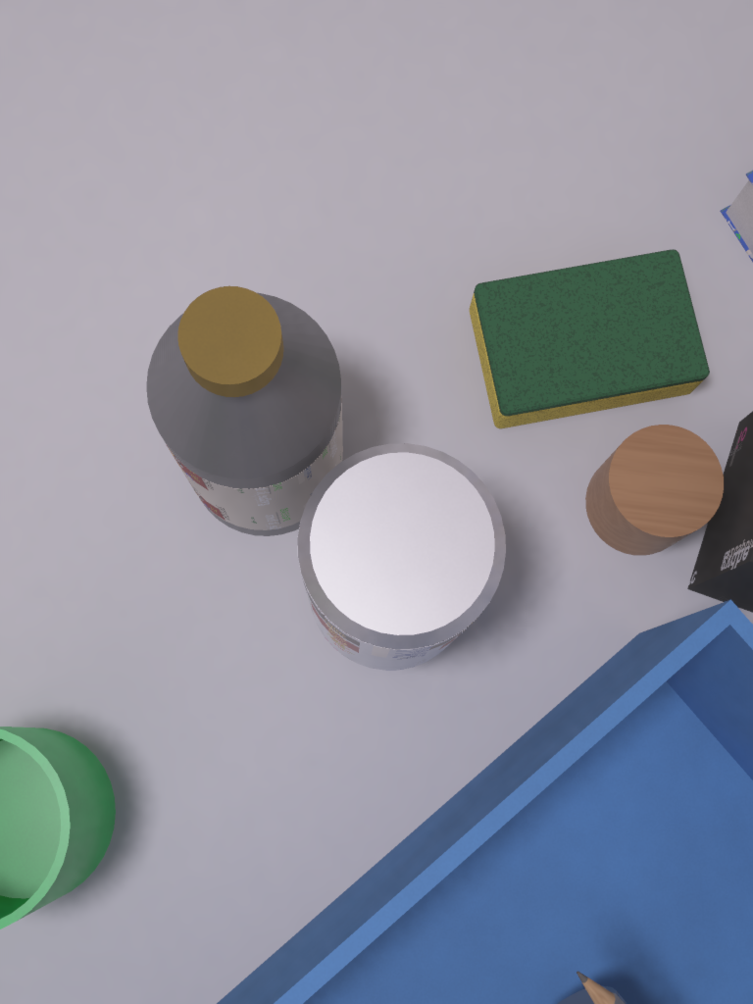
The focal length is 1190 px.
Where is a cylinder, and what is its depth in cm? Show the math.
Pixel: (654, 490)
Opposite edges: (604, 542), (705, 441)
Size in pixels = √((705 − 604)² + (542 − 441)²) = 143 px
Physical size ≈ 6.0 cm
Distance = focal length × physical size / size in pixels = 1190 × 6.0 / 143 = 49.9 cm
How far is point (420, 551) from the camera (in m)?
0.37
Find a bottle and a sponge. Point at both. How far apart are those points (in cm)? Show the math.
Bottle: at (248, 406), depth ≈ 36.3 cm
Sponge: at (587, 338), depth ≈ 48.7 cm
Gap in the image plane ≈ 13.1 cm
Depth gap = 48.7 − 36.3 = 12.4 cm
Total distance = √(gap in the image plane² + depth gap²) = √(13.1² + 12.4²) = 18.0 cm
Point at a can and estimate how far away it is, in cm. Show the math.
Pixel: (399, 554)
Opposite edges: (325, 475), (466, 628)
Size in pixels = √((466 − 325)² + (628 − 475)²) = 208 px
Physical size ≈ 6.5 cm
Distance = focal length × physical size / size in pixels = 1190 × 6.5 / 208 = 37.2 cm
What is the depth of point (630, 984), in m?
0.46
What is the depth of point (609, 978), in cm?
46.2
